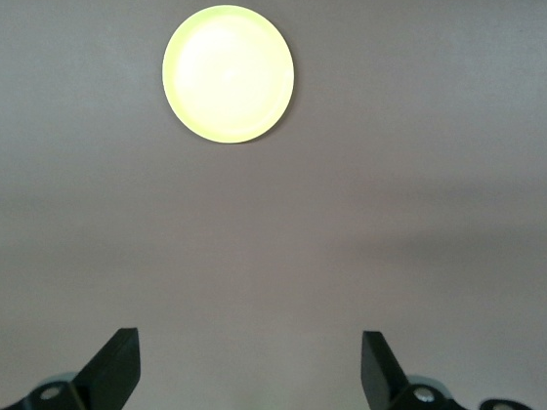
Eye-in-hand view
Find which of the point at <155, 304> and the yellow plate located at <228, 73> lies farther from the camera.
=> point at <155, 304>
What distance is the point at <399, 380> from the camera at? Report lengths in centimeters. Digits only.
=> 11.5
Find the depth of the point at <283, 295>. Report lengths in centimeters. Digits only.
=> 62.6
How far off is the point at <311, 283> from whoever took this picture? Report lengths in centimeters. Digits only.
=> 61.8
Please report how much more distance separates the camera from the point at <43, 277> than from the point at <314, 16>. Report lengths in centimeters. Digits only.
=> 12.5
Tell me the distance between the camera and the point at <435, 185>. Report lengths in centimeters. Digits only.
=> 56.7
